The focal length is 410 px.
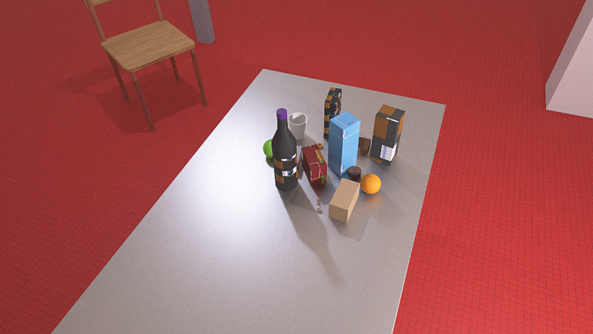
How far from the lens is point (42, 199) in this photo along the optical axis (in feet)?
7.324

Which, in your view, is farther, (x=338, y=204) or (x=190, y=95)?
(x=190, y=95)

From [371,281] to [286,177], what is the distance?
0.407 meters

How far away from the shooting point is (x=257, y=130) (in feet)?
5.145

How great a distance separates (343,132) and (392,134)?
17.4 cm

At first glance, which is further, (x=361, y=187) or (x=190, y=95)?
(x=190, y=95)

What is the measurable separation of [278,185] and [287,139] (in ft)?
0.638

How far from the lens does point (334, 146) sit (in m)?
1.326

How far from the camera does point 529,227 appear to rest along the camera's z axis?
201.3 centimetres

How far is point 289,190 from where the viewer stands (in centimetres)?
134.7

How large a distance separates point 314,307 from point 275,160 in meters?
0.442

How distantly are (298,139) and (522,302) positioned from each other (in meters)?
1.189

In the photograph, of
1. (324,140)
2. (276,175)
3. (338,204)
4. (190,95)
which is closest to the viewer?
(338,204)

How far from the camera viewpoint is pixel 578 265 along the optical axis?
1.864 meters

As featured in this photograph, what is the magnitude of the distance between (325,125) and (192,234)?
0.592m

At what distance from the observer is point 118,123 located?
2667mm

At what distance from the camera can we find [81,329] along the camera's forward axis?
1048 mm

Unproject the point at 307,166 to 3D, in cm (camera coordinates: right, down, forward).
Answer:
(3.5, -0.3, 134.0)

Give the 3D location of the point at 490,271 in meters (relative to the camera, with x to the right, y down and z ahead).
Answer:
(0.871, 0.469, 1.856)

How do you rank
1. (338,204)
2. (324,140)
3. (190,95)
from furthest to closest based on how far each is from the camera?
(190,95), (324,140), (338,204)

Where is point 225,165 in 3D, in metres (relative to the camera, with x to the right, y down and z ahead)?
(-0.249, -0.006, 1.442)

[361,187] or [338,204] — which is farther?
[361,187]

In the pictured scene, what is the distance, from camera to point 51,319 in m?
1.761
